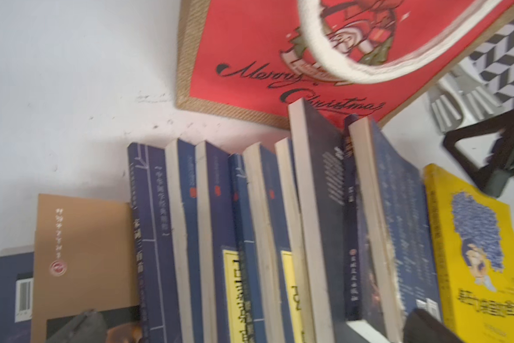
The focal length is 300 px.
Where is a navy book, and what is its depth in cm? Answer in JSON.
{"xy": [148, 169], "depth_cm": 21.9}
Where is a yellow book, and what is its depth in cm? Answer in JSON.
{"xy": [488, 315], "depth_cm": 29.5}
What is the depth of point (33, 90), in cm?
28.0
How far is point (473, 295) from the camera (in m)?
0.297
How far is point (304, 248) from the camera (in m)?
0.223
